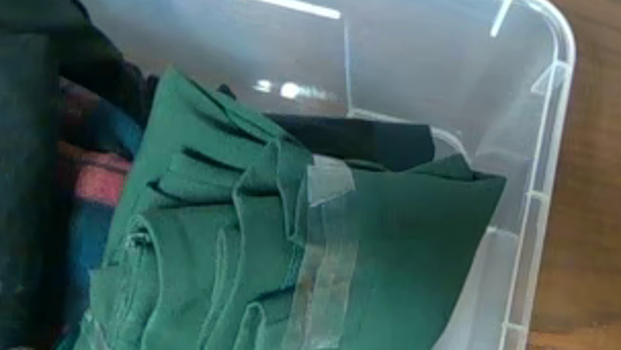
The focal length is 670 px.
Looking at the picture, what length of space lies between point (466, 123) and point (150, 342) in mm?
220

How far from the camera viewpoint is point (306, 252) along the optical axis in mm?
215

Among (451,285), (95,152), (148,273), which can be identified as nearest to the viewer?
(148,273)

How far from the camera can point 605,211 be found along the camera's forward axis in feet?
1.243

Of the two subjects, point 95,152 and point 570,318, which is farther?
point 570,318

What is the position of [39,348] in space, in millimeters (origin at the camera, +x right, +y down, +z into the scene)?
(-93, 61, 241)

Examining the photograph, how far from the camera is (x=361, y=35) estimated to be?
0.327 metres

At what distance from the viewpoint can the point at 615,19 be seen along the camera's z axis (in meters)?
0.419

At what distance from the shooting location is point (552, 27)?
0.265m

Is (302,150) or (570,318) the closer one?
(302,150)

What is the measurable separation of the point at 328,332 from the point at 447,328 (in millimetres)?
56

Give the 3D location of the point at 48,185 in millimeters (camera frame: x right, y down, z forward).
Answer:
(-92, 3, 243)

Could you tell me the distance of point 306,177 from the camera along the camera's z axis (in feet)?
0.738

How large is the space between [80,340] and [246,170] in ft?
0.278

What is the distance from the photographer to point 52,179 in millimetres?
247

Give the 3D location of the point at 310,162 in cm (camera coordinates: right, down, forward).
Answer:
(0.1, -0.4, 22.9)

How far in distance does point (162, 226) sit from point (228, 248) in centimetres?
2.1

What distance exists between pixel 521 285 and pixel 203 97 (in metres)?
0.132

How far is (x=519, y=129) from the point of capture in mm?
284

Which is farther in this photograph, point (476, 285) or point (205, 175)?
point (476, 285)

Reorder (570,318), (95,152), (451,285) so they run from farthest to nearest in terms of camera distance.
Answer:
(570,318) → (95,152) → (451,285)

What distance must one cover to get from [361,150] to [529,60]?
10.0 centimetres

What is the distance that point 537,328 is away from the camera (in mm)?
359
